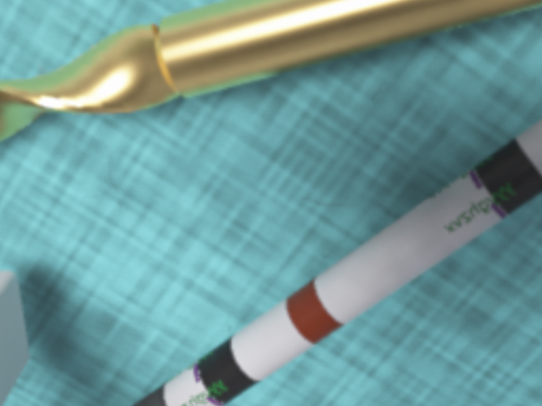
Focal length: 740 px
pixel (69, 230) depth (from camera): 116 millimetres.
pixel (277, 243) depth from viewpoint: 113 millimetres.
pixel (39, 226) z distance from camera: 116 millimetres.
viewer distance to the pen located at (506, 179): 96 millimetres.
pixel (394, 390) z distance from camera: 122 millimetres.
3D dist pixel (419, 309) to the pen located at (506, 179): 28 millimetres.
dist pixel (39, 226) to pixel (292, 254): 39 millimetres.
